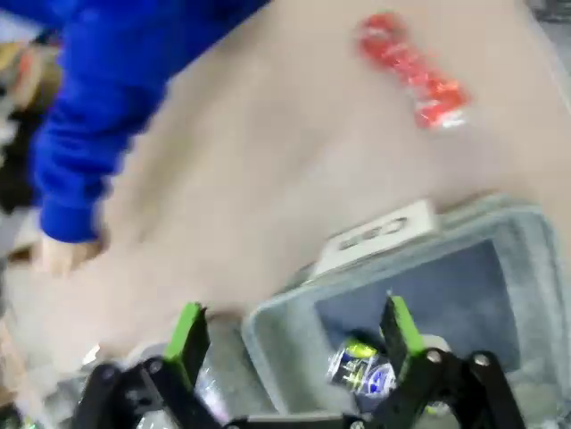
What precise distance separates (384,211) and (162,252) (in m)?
0.32

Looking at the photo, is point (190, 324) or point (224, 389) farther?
point (224, 389)

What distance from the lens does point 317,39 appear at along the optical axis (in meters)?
0.32

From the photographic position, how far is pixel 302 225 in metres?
0.36

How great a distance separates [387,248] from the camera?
0.817ft

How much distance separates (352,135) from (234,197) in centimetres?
16.2

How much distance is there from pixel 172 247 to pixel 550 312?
464 millimetres

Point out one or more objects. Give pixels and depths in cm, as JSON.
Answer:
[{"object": "red can", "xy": [410, 69], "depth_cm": 24.6}, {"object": "black can", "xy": [366, 370], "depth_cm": 29.8}, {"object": "Can basket", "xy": [500, 258], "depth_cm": 26.5}]

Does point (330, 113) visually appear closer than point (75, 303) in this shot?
Yes

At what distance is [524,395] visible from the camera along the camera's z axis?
0.795 feet

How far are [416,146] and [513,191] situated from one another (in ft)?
0.36

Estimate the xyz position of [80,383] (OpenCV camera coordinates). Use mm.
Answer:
(-510, 404, 616)

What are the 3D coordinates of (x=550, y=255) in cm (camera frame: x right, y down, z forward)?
(20.7, 2.7, 19.1)

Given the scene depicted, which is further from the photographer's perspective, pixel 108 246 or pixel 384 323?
pixel 108 246

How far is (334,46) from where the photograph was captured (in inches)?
12.41

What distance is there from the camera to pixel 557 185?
23.5 cm

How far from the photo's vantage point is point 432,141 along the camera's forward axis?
0.29 meters

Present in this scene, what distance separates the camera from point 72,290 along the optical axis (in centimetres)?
60.9
